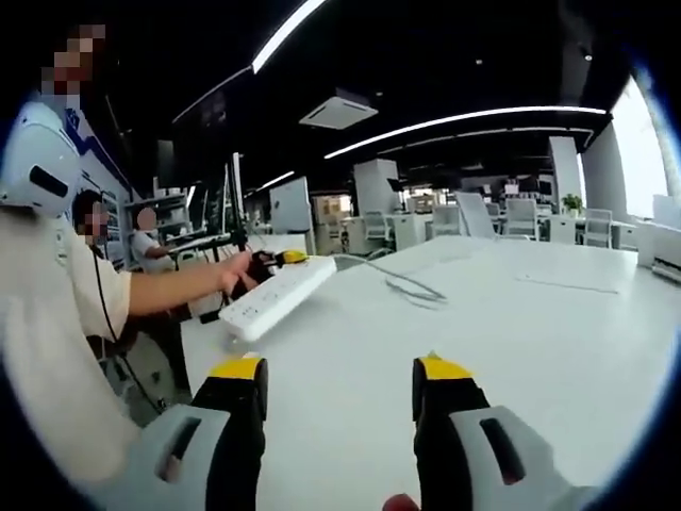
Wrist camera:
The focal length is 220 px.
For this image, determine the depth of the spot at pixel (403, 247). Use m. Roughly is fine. I'd estimate 3.65 m.
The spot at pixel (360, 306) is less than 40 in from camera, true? Yes.
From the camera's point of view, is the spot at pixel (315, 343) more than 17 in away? No.
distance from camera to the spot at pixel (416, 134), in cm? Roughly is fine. Estimated at 454 cm.
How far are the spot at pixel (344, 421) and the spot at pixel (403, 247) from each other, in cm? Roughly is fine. Best guess: 367 cm.
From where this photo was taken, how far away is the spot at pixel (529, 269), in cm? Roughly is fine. Looks like 42 cm.
